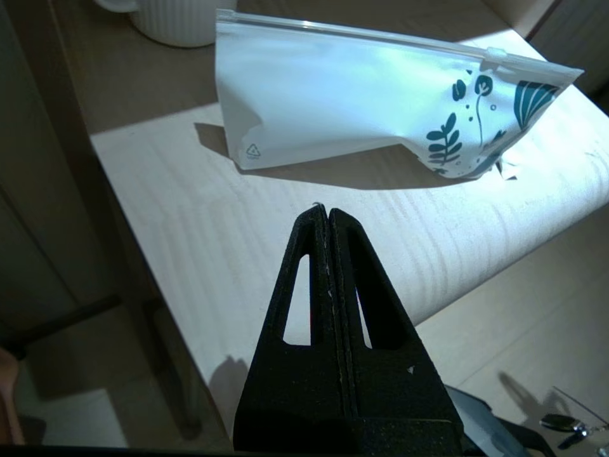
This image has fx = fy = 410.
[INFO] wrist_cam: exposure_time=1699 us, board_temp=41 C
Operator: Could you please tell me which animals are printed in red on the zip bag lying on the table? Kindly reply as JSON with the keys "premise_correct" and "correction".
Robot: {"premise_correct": false, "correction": "The bag is printed with dark plant designs, not red animals."}
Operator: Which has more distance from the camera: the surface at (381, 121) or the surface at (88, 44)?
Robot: the surface at (88, 44)
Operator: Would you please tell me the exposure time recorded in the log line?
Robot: The recorded exposure time is 1699 us.
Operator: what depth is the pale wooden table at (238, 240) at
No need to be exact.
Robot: about 26 cm
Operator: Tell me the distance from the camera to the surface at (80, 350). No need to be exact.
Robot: about 102 cm
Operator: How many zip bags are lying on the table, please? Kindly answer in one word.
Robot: One
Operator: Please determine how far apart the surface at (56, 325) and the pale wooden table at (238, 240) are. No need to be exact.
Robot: about 95 cm
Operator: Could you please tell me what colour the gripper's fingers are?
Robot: The gripper's fingers are black.
